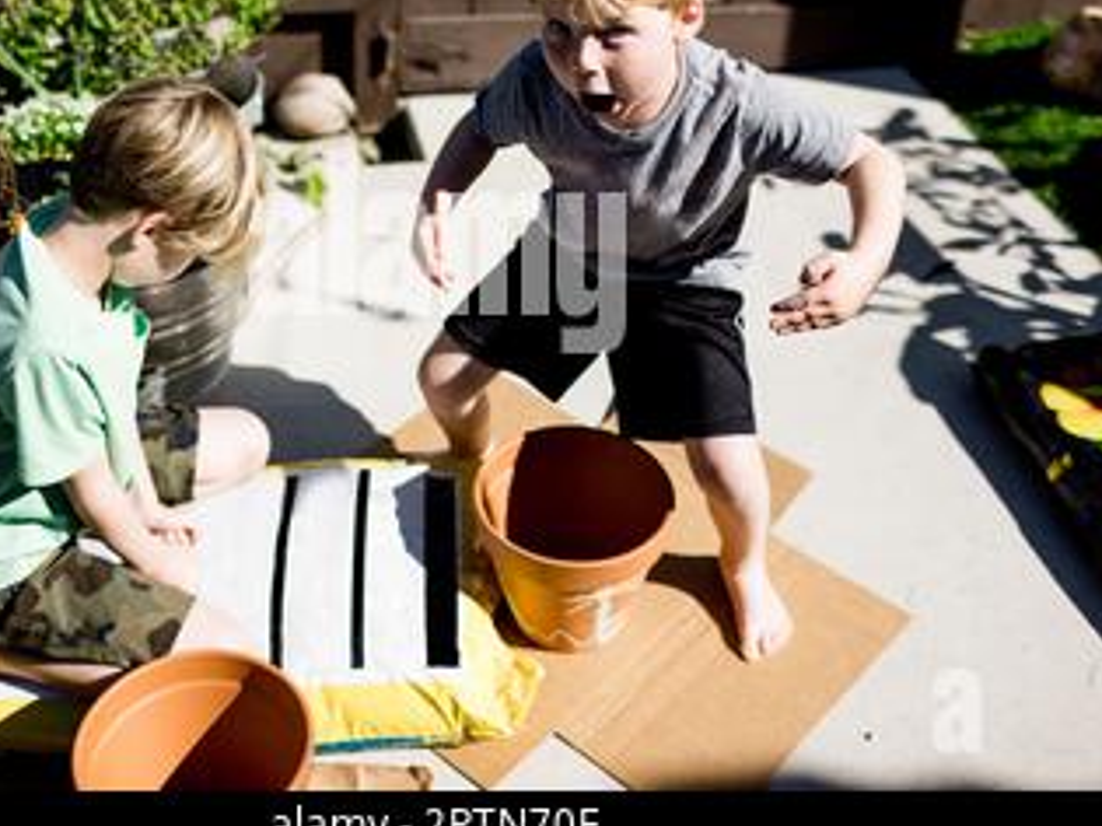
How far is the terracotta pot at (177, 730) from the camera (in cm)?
210.7
